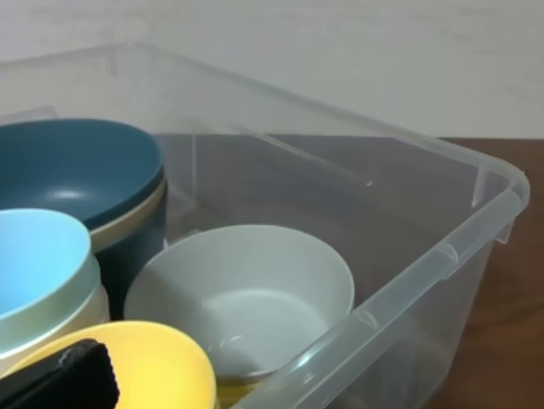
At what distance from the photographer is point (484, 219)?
19.4 cm

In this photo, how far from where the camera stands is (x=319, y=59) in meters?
0.56

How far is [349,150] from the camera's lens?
30.9cm

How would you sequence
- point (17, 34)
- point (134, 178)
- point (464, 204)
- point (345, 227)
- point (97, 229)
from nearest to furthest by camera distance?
point (464, 204), point (97, 229), point (345, 227), point (134, 178), point (17, 34)

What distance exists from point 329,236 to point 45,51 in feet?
1.40

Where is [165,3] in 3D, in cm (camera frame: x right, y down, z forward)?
(-11.0, -21.3, 55.3)

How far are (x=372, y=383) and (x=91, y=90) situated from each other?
0.34m

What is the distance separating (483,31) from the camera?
1.710 feet

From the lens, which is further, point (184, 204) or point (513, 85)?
point (513, 85)

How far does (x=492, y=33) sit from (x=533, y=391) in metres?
0.40

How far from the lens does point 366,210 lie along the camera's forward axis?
0.32 m

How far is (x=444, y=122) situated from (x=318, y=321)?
37.9 centimetres

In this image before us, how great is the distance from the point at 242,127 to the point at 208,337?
0.532 ft

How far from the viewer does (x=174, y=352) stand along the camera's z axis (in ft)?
0.58

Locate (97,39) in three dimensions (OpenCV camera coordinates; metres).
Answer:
(-0.189, -0.182, 0.584)

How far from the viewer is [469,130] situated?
582mm

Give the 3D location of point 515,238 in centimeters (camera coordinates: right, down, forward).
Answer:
(21.3, 3.0, 41.1)

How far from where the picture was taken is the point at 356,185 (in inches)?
12.38

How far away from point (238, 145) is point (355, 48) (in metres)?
0.23

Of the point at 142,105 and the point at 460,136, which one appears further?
the point at 460,136

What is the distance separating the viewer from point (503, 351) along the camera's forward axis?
30.7 centimetres

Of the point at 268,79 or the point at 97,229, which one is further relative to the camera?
the point at 268,79

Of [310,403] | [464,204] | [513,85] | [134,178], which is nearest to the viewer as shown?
[310,403]
